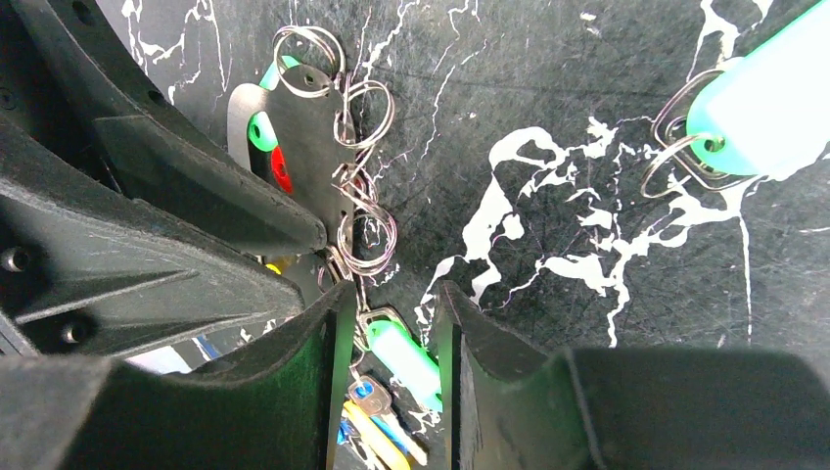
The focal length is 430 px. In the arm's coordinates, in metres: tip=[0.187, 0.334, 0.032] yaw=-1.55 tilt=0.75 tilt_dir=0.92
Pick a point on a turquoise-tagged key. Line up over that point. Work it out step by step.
Turquoise-tagged key: at (762, 98)
Where the gripper would land: (420, 270)
Gap right in the picture ≈ 0.086 m
Gap up in the picture ≈ 0.069 m
Picture right, in the arm's axes = (cos(yaw), sin(yaw)) = (cos(-1.55), sin(-1.55)) = (0.021, -1.000)
Picture up, in the arm's axes = (-sin(yaw), cos(yaw)) = (1.000, 0.021)
Move = gap right · picture right + gap up · picture up = 0.086 · (0.021, -1.000) + 0.069 · (1.000, 0.021) = (0.071, -0.085) m
New position = tip + move = (0.187, 0.334) + (0.071, -0.085) = (0.258, 0.249) m
Length of the move = √(0.071² + (-0.085)²) = 0.111 m
Lined up already (within 0.02 m)? 0.111 ≥ 0.02, so no
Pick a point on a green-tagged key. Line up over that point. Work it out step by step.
Green-tagged key: at (406, 357)
Where the gripper would land: (420, 270)
Gap right in the picture ≈ -0.005 m
Gap up in the picture ≈ -0.043 m
Picture right, in the arm's axes = (cos(yaw), sin(yaw)) = (cos(-1.55), sin(-1.55)) = (0.021, -1.000)
Picture up, in the arm's axes = (-sin(yaw), cos(yaw)) = (1.000, 0.021)
Move = gap right · picture right + gap up · picture up = -0.005 · (0.021, -1.000) + (-0.043) · (1.000, 0.021) = (-0.043, 0.004) m
New position = tip + move = (0.187, 0.334) + (-0.043, 0.004) = (0.144, 0.338) m
Length of the move = √((-0.043)² + 0.004²) = 0.043 m
Lined up already (within 0.02 m)? 0.043 ≥ 0.02, so no
